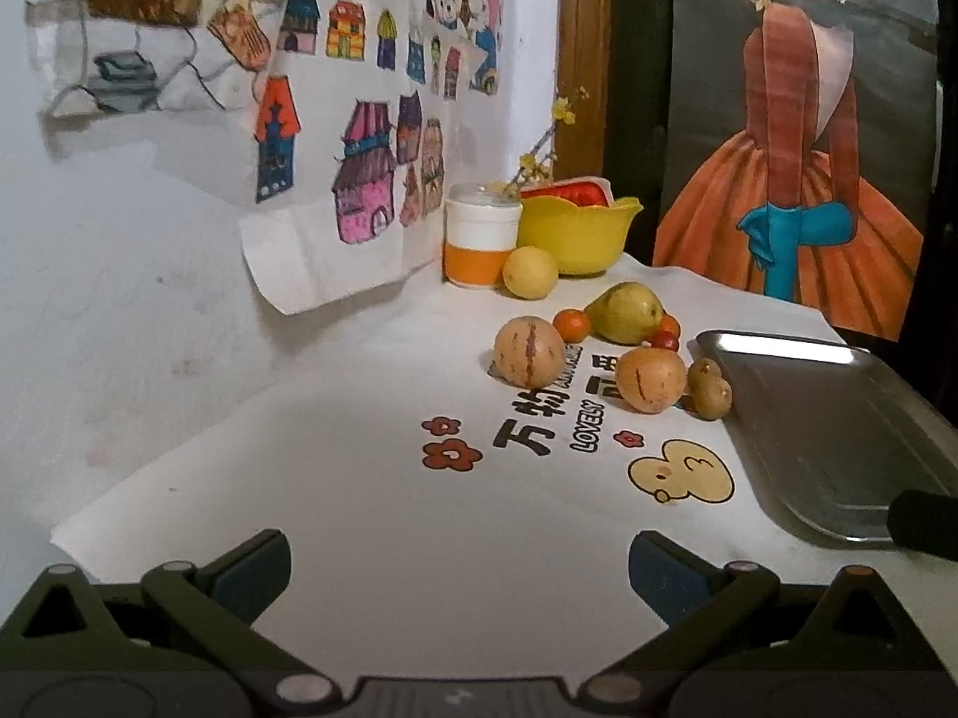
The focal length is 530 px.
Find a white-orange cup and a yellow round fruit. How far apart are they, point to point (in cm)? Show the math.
White-orange cup: pixel (480, 241), depth ≈ 54.4 cm
Yellow round fruit: pixel (532, 270), depth ≈ 52.6 cm
Gap across the image ≈ 6.3 cm
Depth gap = 54.4 − 52.6 = 1.8 cm
Distance = √(gap across the image² + depth gap²) = √(6.3² + 1.8²) = 6.6 cm
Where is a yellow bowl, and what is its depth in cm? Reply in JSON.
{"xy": [583, 238], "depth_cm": 59.0}
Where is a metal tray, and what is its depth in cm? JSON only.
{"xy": [841, 434], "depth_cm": 30.7}
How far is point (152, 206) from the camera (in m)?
0.215
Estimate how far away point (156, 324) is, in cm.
23.8
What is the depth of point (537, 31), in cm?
65.4
